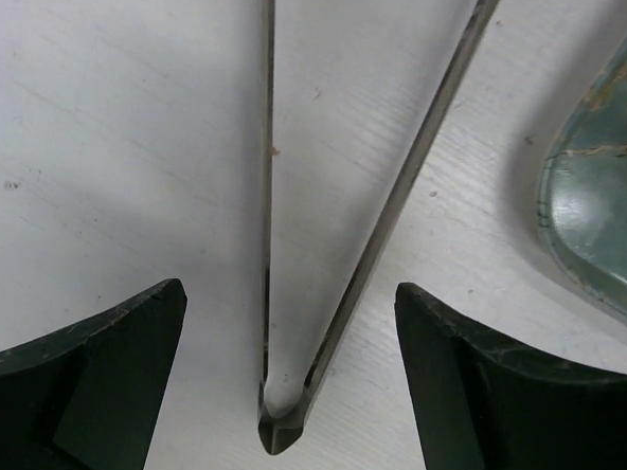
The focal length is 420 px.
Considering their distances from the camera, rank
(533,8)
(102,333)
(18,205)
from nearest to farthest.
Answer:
(102,333) < (533,8) < (18,205)

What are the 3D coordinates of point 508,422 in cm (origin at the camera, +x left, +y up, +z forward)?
(-3.2, -3.1, 6.7)

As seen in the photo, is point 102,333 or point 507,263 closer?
point 102,333

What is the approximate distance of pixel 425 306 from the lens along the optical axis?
11.6 centimetres

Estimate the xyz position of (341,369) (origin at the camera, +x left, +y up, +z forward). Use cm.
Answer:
(-1.3, -6.4, 19.5)

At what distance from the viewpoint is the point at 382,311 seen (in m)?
0.189

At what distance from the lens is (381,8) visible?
0.165 meters

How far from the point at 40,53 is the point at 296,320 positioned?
0.160 meters

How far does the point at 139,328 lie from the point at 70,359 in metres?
0.032

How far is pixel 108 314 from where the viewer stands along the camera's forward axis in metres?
0.107

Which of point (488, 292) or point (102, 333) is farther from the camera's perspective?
point (488, 292)

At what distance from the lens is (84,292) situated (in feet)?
0.635

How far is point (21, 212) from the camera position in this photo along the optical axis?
0.187 m

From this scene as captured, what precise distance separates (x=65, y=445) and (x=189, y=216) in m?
0.118

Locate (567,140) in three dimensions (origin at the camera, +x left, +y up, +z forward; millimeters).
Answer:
(-97, 36, 161)

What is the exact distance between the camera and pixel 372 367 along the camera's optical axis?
7.66 inches

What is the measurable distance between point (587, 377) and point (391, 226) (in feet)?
0.393

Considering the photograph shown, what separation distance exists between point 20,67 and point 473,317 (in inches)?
8.90

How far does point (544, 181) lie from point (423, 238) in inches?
2.01

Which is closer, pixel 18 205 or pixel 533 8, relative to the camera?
pixel 533 8

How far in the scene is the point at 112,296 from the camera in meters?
0.193

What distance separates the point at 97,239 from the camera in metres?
0.188

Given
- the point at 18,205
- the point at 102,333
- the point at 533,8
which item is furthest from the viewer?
the point at 18,205
